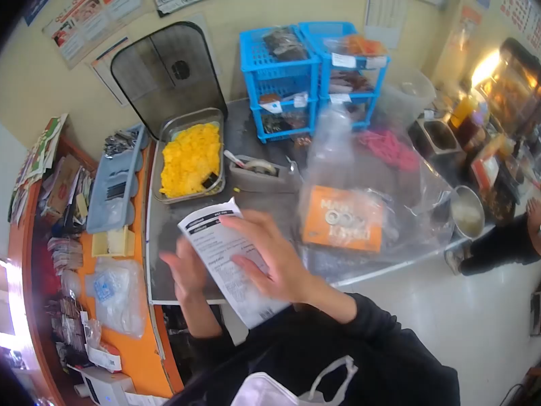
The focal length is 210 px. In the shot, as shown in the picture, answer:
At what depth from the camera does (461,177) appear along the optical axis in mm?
605

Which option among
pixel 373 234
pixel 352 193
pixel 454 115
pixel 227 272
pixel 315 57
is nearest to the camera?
pixel 227 272

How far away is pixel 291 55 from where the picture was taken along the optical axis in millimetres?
481

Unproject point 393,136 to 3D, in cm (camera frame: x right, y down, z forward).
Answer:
(44.8, -24.5, 64.3)

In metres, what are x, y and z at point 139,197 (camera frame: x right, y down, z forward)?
(-0.554, -0.021, 0.755)

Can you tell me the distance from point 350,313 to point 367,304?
4.9 centimetres

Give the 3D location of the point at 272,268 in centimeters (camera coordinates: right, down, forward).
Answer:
(0.2, 7.8, 23.9)

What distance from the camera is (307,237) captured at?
562 millimetres

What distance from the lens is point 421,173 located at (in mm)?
289

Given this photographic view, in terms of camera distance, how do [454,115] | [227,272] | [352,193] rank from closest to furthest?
[227,272] → [352,193] → [454,115]

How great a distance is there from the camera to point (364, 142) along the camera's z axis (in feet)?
2.26

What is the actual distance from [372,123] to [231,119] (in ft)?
1.82

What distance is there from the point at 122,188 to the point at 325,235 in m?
0.76

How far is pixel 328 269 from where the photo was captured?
1.863ft

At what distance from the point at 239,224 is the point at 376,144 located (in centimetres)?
64.2

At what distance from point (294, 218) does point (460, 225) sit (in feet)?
2.02

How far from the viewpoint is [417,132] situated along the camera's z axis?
0.65m

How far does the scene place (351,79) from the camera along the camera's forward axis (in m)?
0.57

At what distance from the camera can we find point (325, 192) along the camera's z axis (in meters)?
0.60

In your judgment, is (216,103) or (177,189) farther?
(216,103)

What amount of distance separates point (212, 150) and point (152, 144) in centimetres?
42.5

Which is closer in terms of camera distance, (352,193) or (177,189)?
(352,193)

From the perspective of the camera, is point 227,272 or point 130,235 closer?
point 227,272
